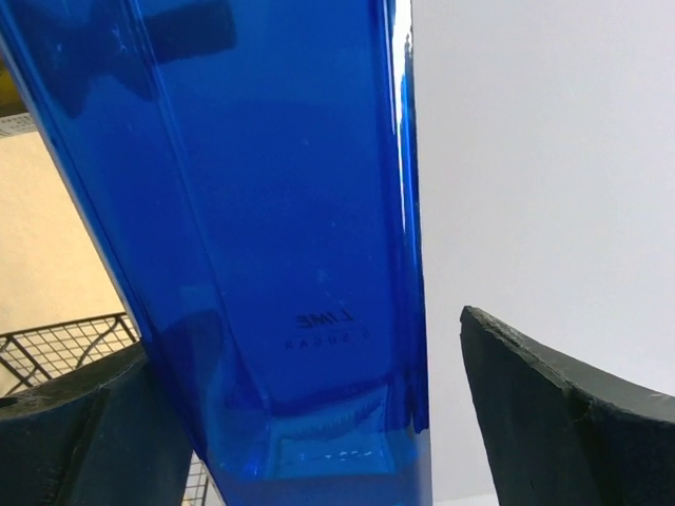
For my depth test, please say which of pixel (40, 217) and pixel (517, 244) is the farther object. I think pixel (517, 244).
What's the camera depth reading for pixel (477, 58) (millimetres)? Maybe 578 mm.
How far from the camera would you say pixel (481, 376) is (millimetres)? That's 105 mm.
